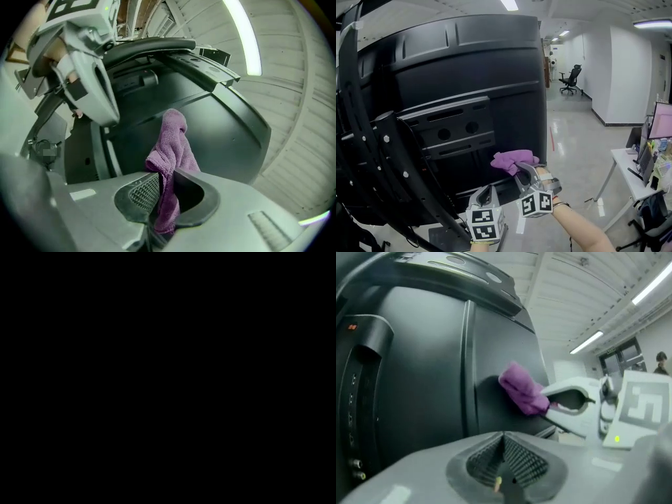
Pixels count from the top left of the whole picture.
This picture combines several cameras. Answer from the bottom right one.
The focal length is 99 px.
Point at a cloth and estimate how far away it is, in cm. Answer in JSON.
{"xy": [522, 388], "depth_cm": 14.7}
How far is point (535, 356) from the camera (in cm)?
28.8
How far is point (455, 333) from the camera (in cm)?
15.5
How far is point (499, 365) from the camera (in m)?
0.191
